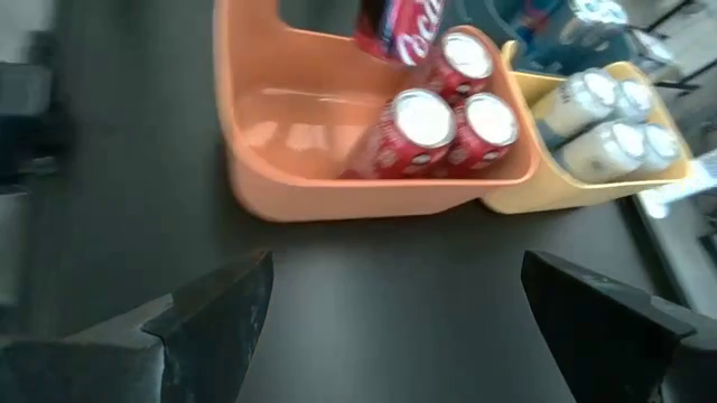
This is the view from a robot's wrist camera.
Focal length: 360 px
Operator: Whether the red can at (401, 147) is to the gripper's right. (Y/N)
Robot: Y
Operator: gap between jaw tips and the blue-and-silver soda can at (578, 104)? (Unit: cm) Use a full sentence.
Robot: The Euclidean distance from the gripper fingertips to the blue-and-silver soda can at (578, 104) is 41.8 cm.
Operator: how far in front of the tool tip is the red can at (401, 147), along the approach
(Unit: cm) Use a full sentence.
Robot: The fingertips would come level with the red can at (401, 147) after a forward move of 18.4 cm.
